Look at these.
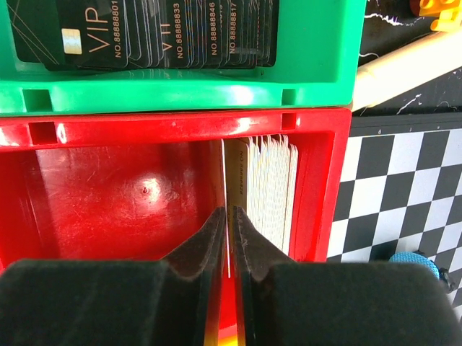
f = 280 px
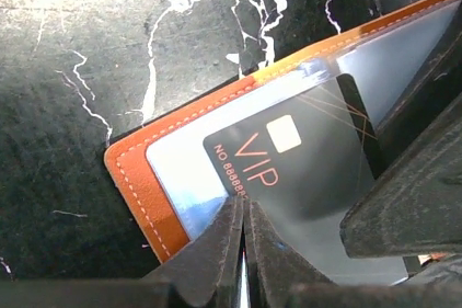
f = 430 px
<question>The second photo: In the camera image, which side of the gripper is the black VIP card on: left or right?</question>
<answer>right</answer>
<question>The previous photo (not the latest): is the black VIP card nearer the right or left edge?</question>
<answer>left</answer>
